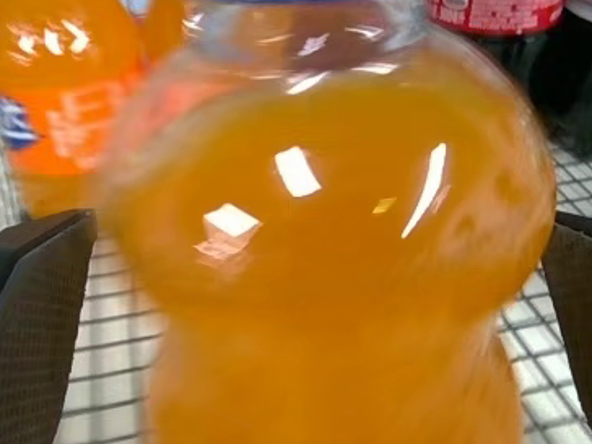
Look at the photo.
The direct distance between the surface at (457, 189) and the surface at (13, 85) works out to 0.203 metres.
The surface at (457, 189) has a depth from the camera of 0.073 metres.
The distance between the camera and the surface at (521, 208) comes out to 0.078 metres.
Measured from the camera, the farther of the surface at (558, 222) and the surface at (31, 95) is the surface at (31, 95).
In this image, the depth of the surface at (566, 300) is roughly 0.096 metres.
The surface at (13, 85) is at a depth of 0.228 metres.
As the crow flies, the surface at (566, 300) to the surface at (521, 208) is 0.025 metres.
